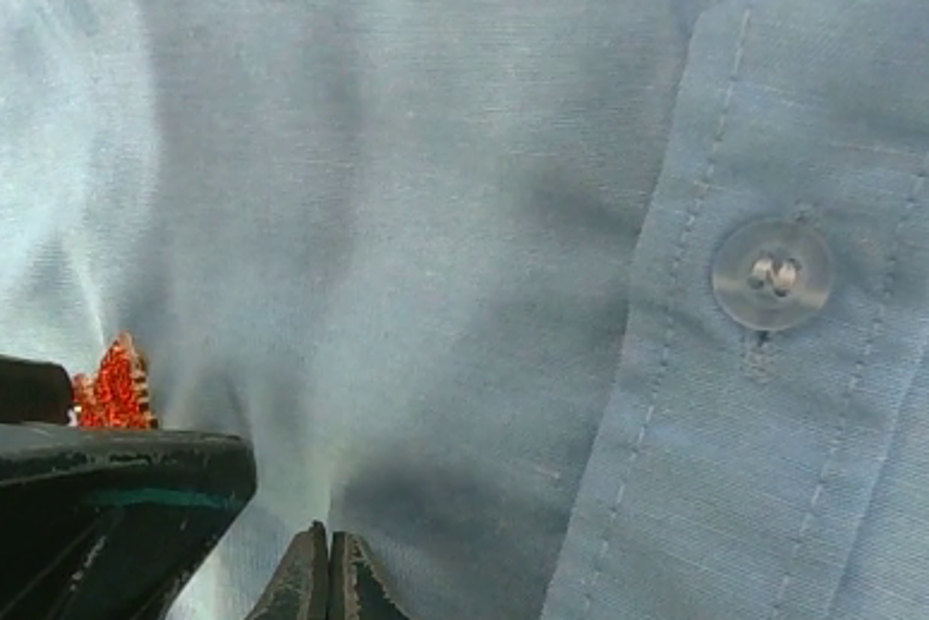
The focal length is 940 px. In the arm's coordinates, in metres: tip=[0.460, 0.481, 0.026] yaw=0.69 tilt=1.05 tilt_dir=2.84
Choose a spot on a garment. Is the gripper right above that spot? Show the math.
Garment: pixel (401, 135)
Spot straight below the gripper: (333, 554)
Error right in the picture ≈ 0.019 m
Error up in the picture ≈ 0.062 m
Picture right, in the arm's axes = (cos(yaw), sin(yaw)) = (cos(0.69), sin(0.69)) = (0.771, 0.637)
Picture up, in the arm's axes = (-sin(yaw), cos(yaw)) = (-0.637, 0.771)
Move = error right × picture right + error up × picture up = 0.019 × (0.771, 0.637) + 0.062 × (-0.637, 0.771) = (-0.025, 0.060) m
New position = tip + move = (0.460, 0.481) + (-0.025, 0.060) = (0.435, 0.541) m
Distance to move = √((-0.025)² + 0.060²) = 0.065 m
Lined up (within 0.02 m)? 0.065 ≥ 0.02, so no
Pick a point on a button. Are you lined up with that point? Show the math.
Button: pixel (772, 271)
Spot straight below the gripper: (333, 554)
Error right in the picture ≈ 0.069 m
Error up in the picture ≈ 0.039 m
Picture right, in the arm's axes = (cos(yaw), sin(yaw)) = (cos(0.69), sin(0.69)) = (0.771, 0.637)
Picture up, in the arm's axes = (-sin(yaw), cos(yaw)) = (-0.637, 0.771)
Move = error right × picture right + error up × picture up = 0.069 × (0.771, 0.637) + 0.039 × (-0.637, 0.771) = (0.028, 0.074) m
New position = tip + move = (0.460, 0.481) + (0.028, 0.074) = (0.488, 0.555) m
Distance to move = √(0.028² + 0.074²) = 0.079 m
Lined up (within 0.02 m)? 0.079 ≥ 0.02, so no
